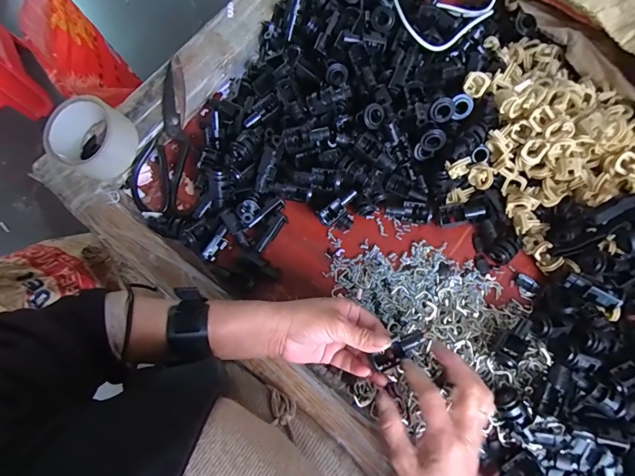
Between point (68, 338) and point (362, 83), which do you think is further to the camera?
point (362, 83)

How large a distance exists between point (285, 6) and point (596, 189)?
431 mm

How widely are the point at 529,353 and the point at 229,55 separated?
509 millimetres

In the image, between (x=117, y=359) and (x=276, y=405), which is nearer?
(x=117, y=359)

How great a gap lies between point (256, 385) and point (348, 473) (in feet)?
0.384

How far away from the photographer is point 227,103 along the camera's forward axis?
1.599 ft

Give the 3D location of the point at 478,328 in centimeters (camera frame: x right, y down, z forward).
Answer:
(17.2, 9.7, 40.4)

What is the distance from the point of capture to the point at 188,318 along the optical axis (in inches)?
12.96

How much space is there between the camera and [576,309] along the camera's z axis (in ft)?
1.342

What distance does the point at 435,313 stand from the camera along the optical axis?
41.7cm

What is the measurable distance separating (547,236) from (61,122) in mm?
585

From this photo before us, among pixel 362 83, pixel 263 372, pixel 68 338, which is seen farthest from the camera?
pixel 362 83

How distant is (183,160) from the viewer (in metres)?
0.469

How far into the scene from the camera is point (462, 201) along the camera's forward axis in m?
0.446

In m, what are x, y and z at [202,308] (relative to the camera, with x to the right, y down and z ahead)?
(-0.105, 0.064, 0.335)

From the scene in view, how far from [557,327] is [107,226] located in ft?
1.701

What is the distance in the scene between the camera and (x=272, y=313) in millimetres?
338

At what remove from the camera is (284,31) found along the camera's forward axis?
1.651 ft

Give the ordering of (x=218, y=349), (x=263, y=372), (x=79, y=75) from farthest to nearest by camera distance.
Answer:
(x=79, y=75) → (x=263, y=372) → (x=218, y=349)

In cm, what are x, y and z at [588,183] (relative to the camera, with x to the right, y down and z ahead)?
(28.5, -5.7, 40.1)

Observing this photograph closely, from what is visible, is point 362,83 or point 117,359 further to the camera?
point 362,83

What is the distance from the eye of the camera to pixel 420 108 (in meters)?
0.410

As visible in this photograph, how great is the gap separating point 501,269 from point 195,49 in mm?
489
